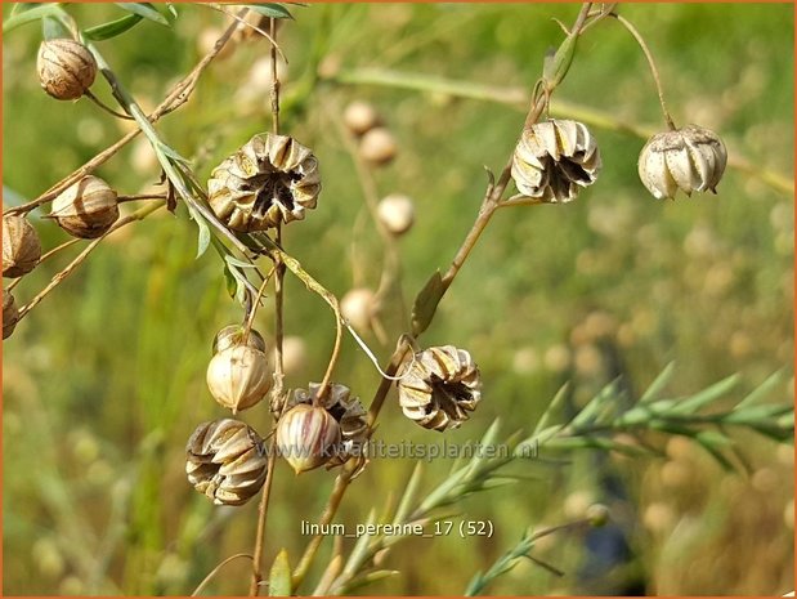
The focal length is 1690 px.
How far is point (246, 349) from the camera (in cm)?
11.3
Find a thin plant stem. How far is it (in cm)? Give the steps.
Pixel: (276, 343)
Edge pixels: (256, 594), (272, 18)
Size in pixels = √((272 - 256)² + (594 - 18)²) = 576 px
True size ≈ 3.8 cm
Depth = focal length × true size / size in pixels = 1690 × 3.8 / 576 = 11.1 cm
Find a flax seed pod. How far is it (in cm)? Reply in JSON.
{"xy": [225, 461], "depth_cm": 11.3}
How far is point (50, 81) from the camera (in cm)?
12.2
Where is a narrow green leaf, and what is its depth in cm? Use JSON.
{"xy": [426, 303], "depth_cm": 11.6}
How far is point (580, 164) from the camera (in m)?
0.117
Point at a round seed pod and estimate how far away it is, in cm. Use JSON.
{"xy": [264, 183], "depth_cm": 11.1}
